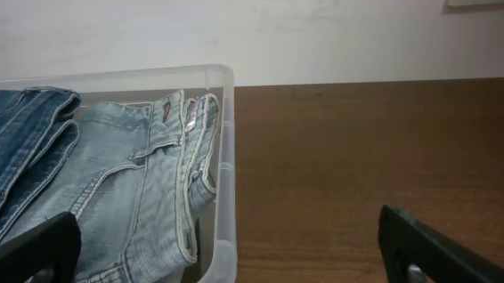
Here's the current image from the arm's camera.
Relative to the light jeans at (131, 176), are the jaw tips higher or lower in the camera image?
Lower.
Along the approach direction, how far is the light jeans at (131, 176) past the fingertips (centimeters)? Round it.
Approx. 13 centimeters.
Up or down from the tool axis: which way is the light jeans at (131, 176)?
Down.
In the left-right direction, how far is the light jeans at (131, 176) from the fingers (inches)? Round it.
3 inches to the left.
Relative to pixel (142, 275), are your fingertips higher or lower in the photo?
Higher.
